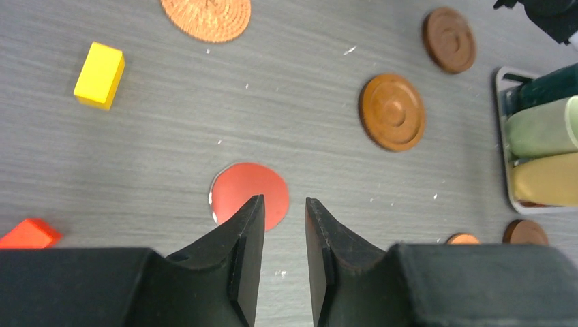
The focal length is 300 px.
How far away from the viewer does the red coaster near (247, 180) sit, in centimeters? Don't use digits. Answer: thirty-two centimetres
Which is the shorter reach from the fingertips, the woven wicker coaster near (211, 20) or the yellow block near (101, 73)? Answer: the yellow block
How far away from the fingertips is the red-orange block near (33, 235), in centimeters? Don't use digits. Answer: twenty-one centimetres
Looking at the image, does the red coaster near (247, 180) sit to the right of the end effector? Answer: no
